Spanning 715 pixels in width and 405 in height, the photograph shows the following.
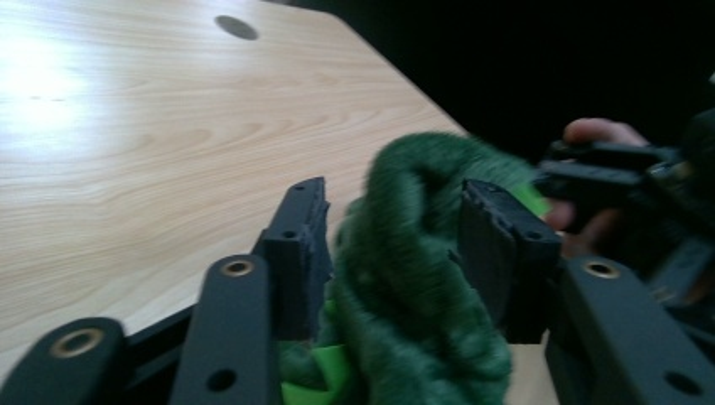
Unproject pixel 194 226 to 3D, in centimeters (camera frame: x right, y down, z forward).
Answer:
(-9.6, 1.4, 21.6)

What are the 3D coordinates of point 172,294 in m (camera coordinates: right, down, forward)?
(-0.093, 0.046, 0.183)

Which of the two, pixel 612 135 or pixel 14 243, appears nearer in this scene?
pixel 14 243

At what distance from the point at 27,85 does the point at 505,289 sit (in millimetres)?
294

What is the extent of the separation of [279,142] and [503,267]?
0.851ft

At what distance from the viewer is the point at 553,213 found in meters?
0.203

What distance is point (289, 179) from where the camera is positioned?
28.5 cm

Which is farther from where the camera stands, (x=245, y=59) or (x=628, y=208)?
(x=245, y=59)

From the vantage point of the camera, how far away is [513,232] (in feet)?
0.253

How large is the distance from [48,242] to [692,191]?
0.312 metres

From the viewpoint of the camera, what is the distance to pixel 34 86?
228 millimetres

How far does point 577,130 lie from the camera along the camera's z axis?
22.2 cm

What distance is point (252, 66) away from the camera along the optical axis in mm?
377

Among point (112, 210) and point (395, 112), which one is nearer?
point (112, 210)

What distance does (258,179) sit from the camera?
0.882 ft

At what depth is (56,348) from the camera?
54mm

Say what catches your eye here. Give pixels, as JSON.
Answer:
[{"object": "plush toy", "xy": [413, 279]}]

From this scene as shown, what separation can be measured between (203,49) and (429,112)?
314mm
